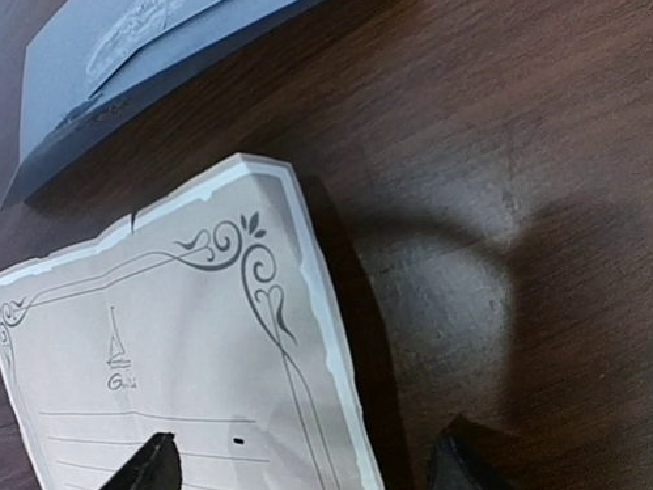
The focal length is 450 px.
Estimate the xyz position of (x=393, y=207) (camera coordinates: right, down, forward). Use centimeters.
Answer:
(1.7, -1.0, 11.4)

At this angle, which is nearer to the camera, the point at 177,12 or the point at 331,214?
the point at 331,214

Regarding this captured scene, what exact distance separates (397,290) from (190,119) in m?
0.09

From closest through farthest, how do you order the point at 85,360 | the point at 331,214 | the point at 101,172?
the point at 331,214, the point at 85,360, the point at 101,172

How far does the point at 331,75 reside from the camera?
125mm

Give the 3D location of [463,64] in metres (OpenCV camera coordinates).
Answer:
(0.037, -0.047, 0.108)

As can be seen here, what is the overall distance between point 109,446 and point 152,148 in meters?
0.12

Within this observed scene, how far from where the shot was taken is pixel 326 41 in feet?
0.42

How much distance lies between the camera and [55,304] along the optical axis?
0.15 m

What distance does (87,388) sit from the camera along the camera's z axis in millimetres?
149

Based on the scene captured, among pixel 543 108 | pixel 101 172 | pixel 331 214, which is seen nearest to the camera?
pixel 543 108

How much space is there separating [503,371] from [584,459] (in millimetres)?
32

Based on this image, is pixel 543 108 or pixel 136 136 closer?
pixel 543 108

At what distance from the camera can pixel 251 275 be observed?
0.11 meters

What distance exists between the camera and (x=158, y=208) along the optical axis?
0.399ft

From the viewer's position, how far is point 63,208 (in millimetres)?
181

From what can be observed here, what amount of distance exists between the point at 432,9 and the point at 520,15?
0.03m

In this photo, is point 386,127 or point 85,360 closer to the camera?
point 386,127

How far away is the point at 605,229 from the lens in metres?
0.09

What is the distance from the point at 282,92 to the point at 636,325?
0.12 m

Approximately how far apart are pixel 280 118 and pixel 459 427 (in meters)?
0.10

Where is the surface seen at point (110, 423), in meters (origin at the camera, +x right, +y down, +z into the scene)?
(-0.080, 0.069, 0.145)

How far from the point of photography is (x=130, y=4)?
0.17 metres
